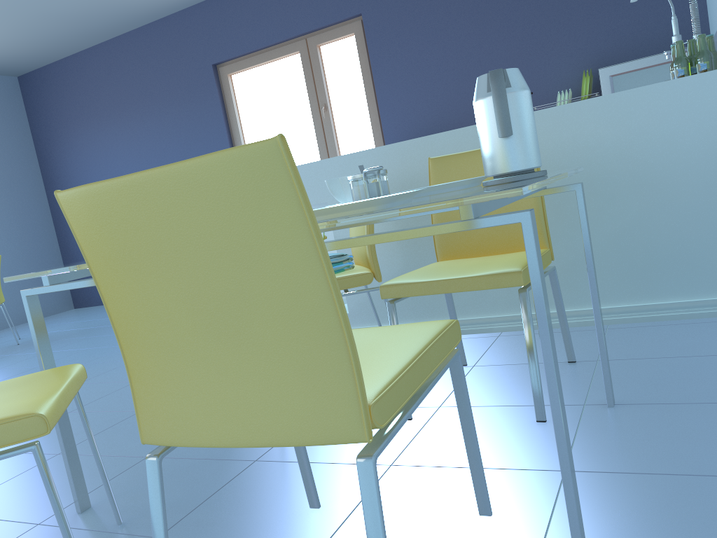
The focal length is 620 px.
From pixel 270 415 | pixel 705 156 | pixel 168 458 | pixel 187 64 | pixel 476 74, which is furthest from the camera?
pixel 187 64

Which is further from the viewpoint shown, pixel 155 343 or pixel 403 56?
pixel 403 56

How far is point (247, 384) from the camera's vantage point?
773 mm

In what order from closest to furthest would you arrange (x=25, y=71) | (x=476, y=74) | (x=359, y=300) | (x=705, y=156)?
(x=705, y=156), (x=359, y=300), (x=476, y=74), (x=25, y=71)

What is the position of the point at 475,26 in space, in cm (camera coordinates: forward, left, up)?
(438, -83, 171)

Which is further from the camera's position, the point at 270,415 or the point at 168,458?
the point at 168,458

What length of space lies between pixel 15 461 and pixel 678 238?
2.29 m

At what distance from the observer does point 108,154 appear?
613 cm

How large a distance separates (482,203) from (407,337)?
0.25 metres

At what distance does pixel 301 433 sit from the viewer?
75cm

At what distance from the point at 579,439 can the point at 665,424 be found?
19cm

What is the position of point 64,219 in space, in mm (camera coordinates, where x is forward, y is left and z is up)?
(6576, 3118, 523)

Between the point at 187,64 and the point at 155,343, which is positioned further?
the point at 187,64

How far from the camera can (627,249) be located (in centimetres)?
218

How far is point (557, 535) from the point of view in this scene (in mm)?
1047

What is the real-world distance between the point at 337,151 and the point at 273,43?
104cm

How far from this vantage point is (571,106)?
7.11 feet

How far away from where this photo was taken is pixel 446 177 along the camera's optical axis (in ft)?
6.39

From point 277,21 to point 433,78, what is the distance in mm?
1435

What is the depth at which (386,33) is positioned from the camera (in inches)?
184

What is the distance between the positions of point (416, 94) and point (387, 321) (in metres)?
2.55

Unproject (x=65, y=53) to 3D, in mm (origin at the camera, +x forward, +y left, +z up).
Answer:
(6021, 2841, 2088)

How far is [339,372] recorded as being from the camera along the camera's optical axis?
2.41 feet
